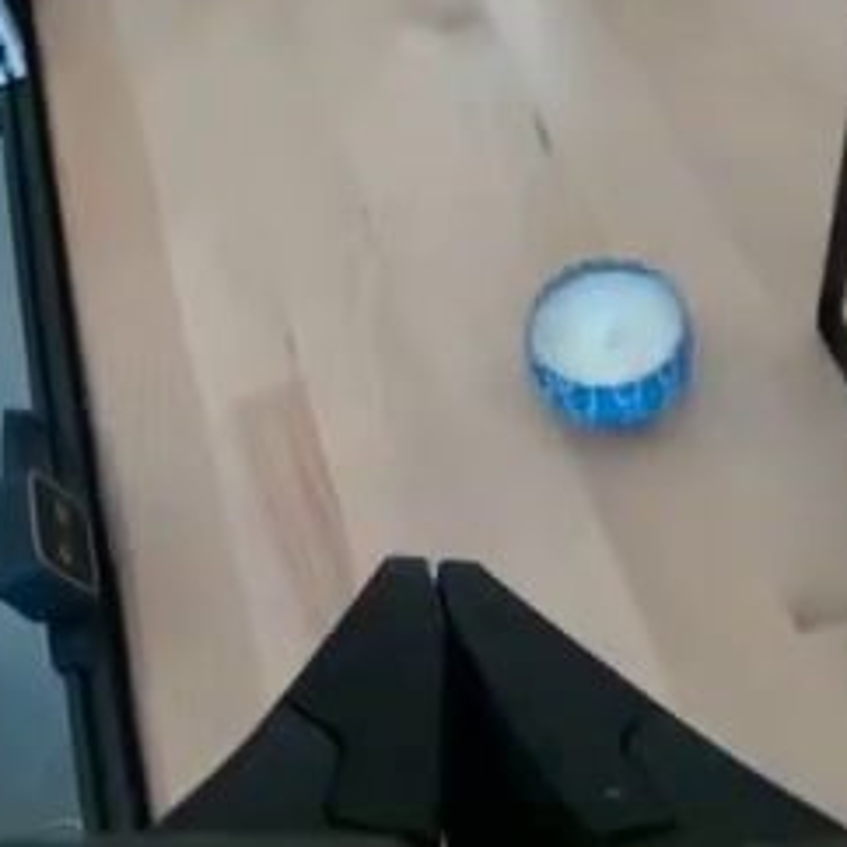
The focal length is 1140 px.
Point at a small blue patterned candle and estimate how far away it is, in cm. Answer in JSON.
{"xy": [607, 323], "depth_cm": 43.2}
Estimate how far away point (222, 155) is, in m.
0.57
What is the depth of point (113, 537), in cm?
48.1
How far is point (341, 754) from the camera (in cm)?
6.7
